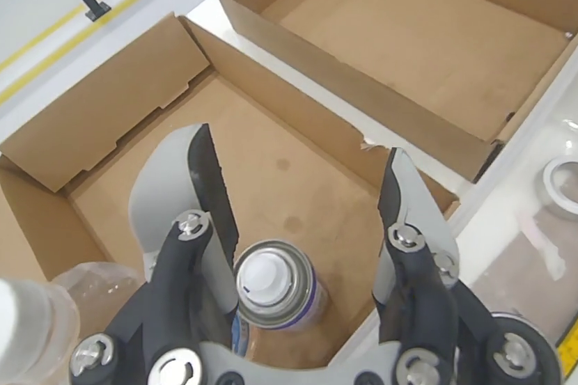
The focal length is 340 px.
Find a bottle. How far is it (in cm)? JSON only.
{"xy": [3, 330], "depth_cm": 8.6}
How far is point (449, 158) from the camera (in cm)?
26.4
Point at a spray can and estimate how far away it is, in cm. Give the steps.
Pixel: (282, 292)
Opposite edges: (281, 240), (281, 329)
Size in the image = 329 − 240 = 89 px
Real size ≈ 4.2 cm
Depth = focal length × real size / size in the image = 340 × 4.2 / 89 = 16.0 cm
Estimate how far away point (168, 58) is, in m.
0.337
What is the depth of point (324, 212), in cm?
27.6
